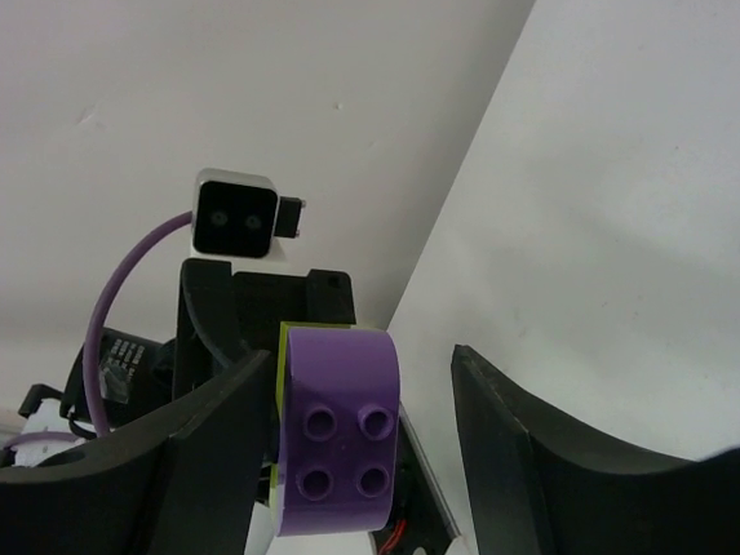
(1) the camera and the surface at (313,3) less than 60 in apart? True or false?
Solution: True.
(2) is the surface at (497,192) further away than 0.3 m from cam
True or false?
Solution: True.
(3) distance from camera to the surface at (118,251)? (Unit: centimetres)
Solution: Around 66.4 cm.
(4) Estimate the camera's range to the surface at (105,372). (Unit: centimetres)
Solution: Around 29.2 cm.
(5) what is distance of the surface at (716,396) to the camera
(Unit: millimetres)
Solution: Around 243 mm.
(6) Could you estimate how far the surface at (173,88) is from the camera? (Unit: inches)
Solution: Around 24.3 in.
